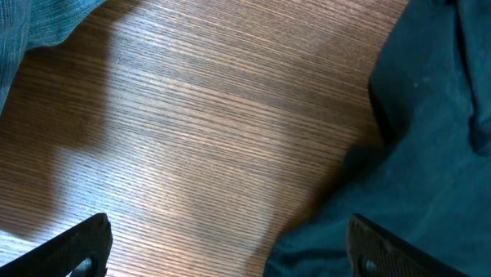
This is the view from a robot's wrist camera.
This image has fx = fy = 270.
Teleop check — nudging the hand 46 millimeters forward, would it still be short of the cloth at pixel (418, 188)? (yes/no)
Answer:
yes
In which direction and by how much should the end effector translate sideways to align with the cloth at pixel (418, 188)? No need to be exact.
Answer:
right: 5 inches
